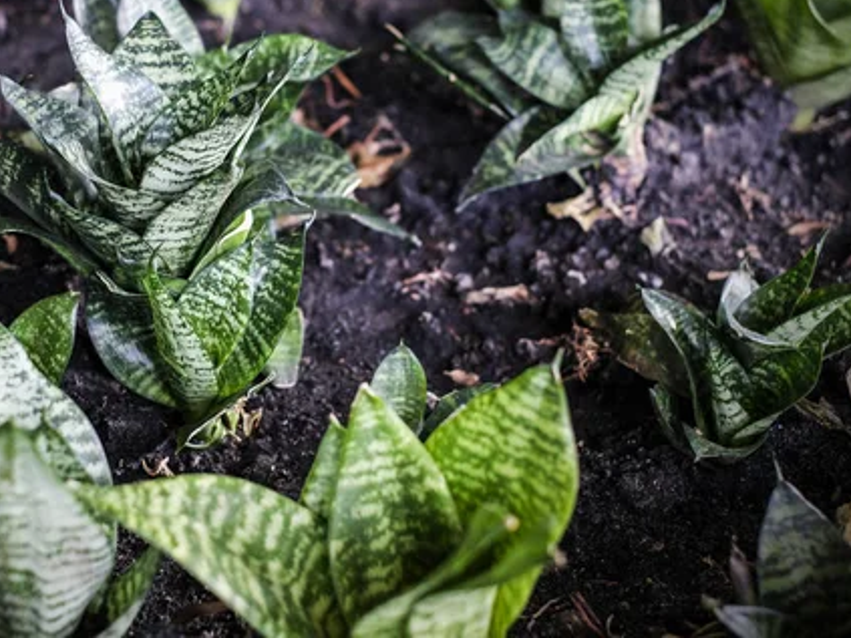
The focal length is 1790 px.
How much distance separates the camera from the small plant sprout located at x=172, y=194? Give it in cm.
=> 71.1cm
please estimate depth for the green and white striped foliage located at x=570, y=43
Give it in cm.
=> 85.8cm
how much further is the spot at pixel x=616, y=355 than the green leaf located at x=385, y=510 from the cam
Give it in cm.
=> 16.5cm
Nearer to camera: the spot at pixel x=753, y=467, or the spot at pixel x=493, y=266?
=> the spot at pixel x=753, y=467
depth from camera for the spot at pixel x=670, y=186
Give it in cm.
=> 89.9cm
